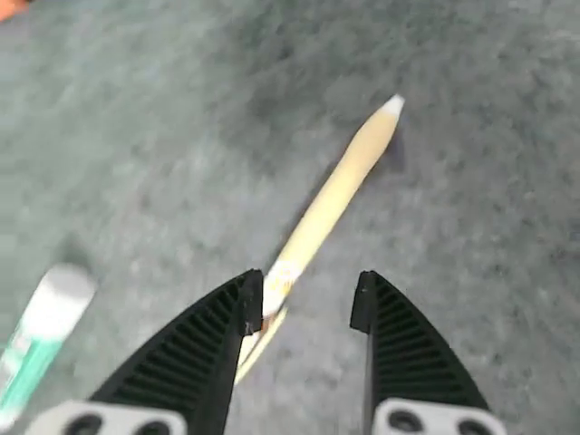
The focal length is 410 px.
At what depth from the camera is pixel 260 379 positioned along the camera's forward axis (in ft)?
0.612

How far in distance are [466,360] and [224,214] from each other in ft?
0.372

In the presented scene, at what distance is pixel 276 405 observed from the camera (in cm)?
19.0

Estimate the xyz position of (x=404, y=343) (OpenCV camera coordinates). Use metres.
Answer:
(0.028, 0.030, 0.095)

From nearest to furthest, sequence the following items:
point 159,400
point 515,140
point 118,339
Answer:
point 159,400
point 515,140
point 118,339

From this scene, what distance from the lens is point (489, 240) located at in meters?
0.148

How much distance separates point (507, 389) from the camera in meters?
0.168

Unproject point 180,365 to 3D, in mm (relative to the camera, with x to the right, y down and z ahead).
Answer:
(-23, 34, 91)

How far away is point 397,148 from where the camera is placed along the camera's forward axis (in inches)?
5.60

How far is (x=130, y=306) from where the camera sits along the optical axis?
7.32 inches

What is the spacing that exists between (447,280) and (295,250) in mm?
58

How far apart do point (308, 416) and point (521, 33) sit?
0.564 feet

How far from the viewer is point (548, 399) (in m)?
0.166

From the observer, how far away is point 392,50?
0.131 metres

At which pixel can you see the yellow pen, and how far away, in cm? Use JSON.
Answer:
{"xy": [337, 192], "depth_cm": 14.4}

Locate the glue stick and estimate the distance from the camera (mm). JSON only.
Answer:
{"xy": [41, 331], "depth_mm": 174}

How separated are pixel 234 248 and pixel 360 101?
0.075 meters

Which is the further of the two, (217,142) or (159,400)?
(217,142)

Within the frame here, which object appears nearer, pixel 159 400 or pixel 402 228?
pixel 159 400
